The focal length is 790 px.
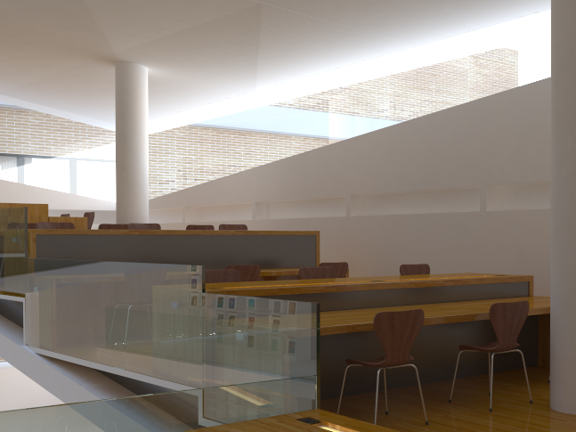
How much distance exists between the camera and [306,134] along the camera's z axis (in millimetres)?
10683

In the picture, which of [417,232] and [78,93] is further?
[78,93]

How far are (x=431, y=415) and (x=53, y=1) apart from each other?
19.6 ft

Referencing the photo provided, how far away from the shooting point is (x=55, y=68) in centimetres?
1160

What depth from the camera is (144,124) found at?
1084cm

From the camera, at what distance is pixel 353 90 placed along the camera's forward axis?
32.4 feet

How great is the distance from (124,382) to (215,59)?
5065 mm

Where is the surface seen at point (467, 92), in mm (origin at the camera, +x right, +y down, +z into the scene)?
(1897, -1305, 8280)

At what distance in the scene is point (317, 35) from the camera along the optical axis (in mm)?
8635

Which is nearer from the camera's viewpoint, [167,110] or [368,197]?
[368,197]

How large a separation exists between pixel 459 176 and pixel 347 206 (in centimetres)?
190

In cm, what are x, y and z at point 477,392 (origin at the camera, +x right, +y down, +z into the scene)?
(136, 126, 554)

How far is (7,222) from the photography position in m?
7.45

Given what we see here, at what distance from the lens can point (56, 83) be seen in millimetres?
12561

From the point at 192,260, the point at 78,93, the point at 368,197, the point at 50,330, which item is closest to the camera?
the point at 50,330

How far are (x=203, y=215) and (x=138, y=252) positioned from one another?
555 cm

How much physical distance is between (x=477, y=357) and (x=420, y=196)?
3.06 metres

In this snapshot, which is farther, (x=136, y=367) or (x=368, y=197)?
(x=368, y=197)

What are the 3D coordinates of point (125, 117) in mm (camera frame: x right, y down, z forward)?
(-2151, -1304, 10732)

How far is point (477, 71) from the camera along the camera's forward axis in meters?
8.17

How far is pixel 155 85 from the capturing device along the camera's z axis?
1184 cm

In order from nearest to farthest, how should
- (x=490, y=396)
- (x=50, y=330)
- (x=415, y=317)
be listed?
(x=415, y=317), (x=490, y=396), (x=50, y=330)

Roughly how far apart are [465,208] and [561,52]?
361cm
